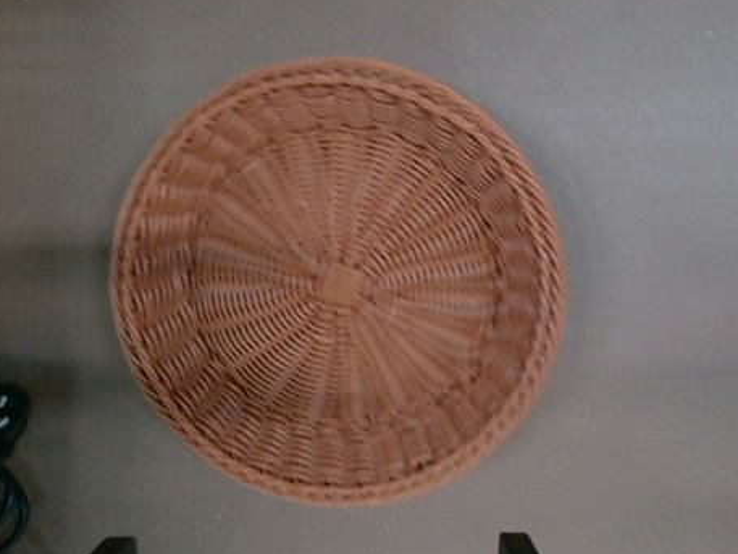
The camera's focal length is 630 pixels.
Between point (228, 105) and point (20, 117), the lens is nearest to point (228, 105).
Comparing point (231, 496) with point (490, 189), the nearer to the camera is point (490, 189).
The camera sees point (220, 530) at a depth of 0.498 m.
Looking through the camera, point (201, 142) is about 0.406 m away.
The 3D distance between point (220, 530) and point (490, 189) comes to 0.337 m.
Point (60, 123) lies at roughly 0.456 m from the camera.
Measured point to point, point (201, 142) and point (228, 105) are 0.032 m apart.
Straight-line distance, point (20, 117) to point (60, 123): 0.029 m.
